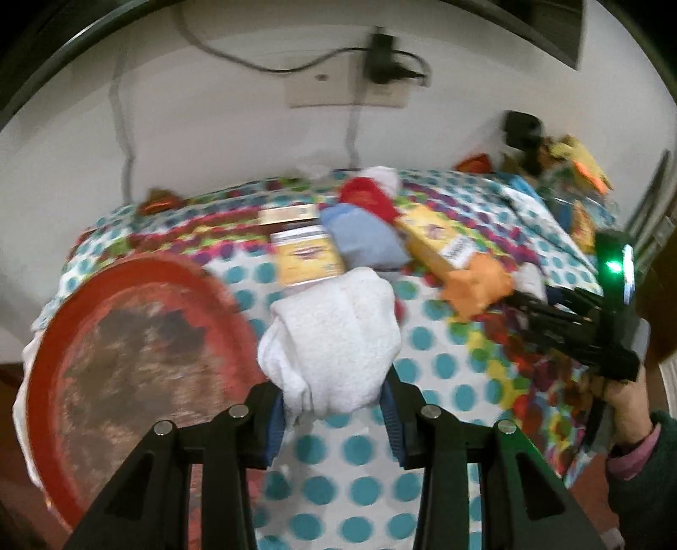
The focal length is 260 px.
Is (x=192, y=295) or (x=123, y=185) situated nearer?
(x=192, y=295)

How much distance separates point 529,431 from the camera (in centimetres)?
16.2

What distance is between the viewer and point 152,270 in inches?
9.24

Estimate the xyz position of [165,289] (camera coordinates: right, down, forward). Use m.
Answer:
(-0.187, -0.003, 0.244)

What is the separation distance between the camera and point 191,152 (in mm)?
293

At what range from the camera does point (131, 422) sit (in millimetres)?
160

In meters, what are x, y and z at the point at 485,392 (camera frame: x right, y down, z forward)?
(0.134, 0.089, 0.191)

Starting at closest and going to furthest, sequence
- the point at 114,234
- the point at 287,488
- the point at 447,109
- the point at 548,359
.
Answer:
the point at 287,488 → the point at 548,359 → the point at 114,234 → the point at 447,109

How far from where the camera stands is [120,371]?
0.611 feet

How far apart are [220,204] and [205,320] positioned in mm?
189

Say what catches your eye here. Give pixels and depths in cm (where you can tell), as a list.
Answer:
- red bowl (55, 339)
- rolled white sock (334, 334): 9.8 cm

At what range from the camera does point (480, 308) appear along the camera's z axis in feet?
0.671

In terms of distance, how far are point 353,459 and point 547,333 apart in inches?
7.32

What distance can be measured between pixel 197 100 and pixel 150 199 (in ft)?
0.566

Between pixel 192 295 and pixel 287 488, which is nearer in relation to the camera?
pixel 287 488

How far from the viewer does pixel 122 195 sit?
0.980 feet

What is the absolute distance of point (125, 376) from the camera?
0.605 ft

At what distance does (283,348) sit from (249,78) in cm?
33.3
